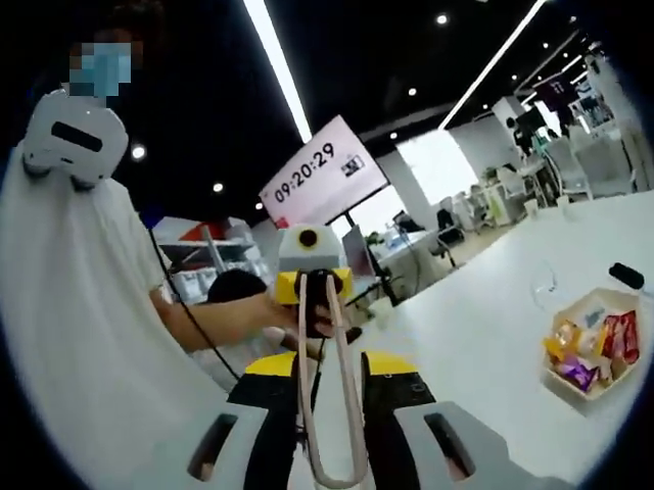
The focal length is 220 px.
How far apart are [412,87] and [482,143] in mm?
2990

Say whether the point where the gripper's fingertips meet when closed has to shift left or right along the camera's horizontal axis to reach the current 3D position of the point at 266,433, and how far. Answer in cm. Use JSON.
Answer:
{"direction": "left", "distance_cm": 3.1}

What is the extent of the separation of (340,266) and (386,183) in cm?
58.8

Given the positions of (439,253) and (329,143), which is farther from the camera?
(439,253)

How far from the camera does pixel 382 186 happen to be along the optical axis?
77.3cm

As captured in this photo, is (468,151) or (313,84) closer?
(313,84)

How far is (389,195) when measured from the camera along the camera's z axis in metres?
4.818

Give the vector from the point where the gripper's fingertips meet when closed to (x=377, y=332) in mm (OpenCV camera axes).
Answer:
(139, 202, 529)

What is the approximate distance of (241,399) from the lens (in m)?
0.060

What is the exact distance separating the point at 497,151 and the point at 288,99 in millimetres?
5553

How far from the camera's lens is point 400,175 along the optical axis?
4786 mm

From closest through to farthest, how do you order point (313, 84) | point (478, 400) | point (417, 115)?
point (478, 400) → point (313, 84) → point (417, 115)

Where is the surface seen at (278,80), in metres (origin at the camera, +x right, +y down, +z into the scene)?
(-0.467, -1.535, 1.430)

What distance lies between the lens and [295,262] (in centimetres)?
26.6

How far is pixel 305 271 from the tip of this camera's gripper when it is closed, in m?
0.143

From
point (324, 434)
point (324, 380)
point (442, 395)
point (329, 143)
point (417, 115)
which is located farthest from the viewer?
point (417, 115)

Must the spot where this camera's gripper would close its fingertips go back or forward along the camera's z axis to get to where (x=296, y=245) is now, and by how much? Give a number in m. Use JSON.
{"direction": "forward", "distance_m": 0.143}

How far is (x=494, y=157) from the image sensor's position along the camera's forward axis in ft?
13.530

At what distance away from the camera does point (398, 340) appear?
54.0 cm

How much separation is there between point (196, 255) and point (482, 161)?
6341mm

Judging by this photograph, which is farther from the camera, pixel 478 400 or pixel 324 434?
pixel 324 434

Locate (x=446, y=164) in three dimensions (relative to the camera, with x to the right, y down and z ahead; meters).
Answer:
(2.853, -2.182, 4.517)

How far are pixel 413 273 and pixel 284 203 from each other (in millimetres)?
1798

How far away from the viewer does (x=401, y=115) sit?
3628 millimetres

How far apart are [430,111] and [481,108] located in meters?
2.121

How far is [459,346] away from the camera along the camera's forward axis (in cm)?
36.3

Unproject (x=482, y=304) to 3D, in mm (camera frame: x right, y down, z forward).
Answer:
(386, 132, 441)
